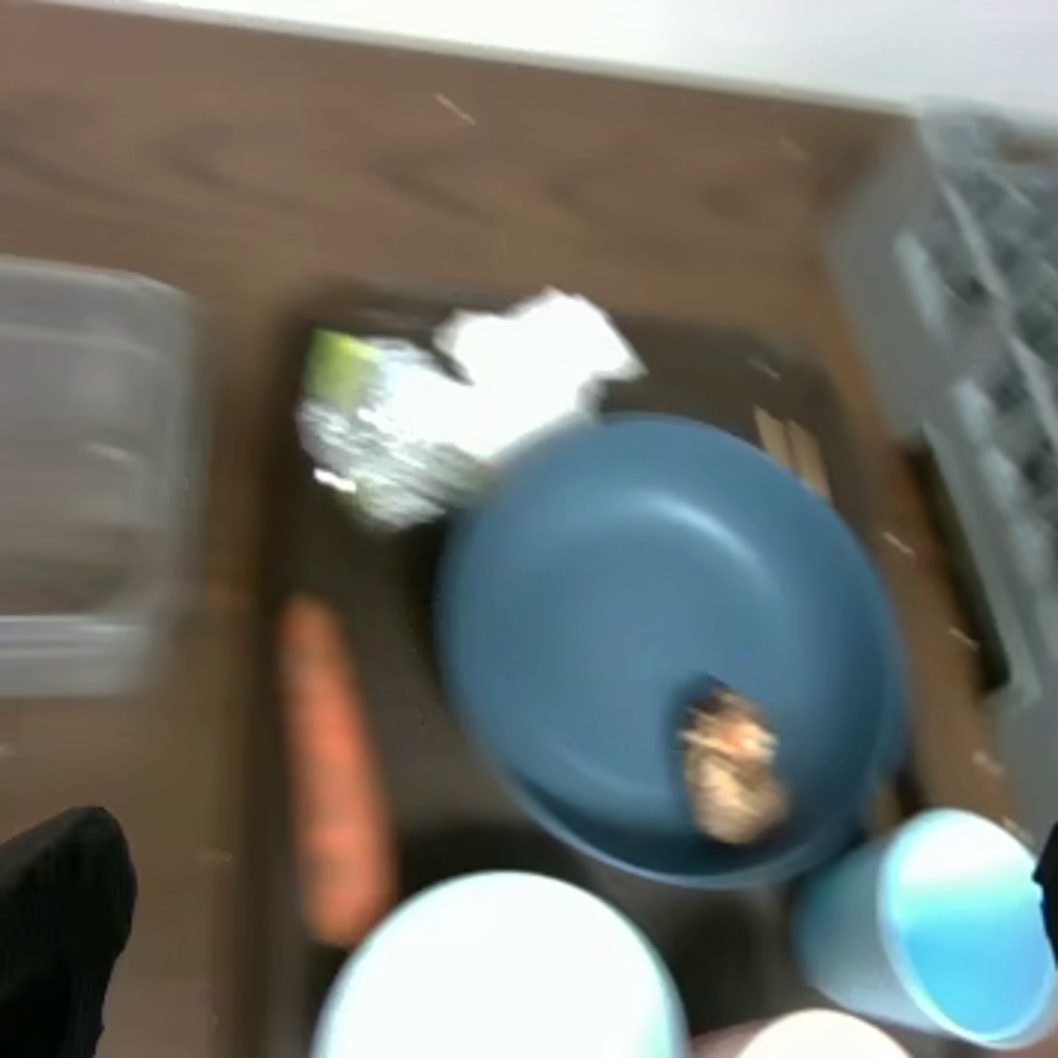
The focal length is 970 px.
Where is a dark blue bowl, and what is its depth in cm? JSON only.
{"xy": [659, 575], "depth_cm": 46.5}
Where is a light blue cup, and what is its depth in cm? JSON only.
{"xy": [957, 948], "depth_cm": 38.4}
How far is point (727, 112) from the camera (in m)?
0.642
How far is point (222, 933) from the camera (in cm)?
34.7
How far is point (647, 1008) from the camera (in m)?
0.339
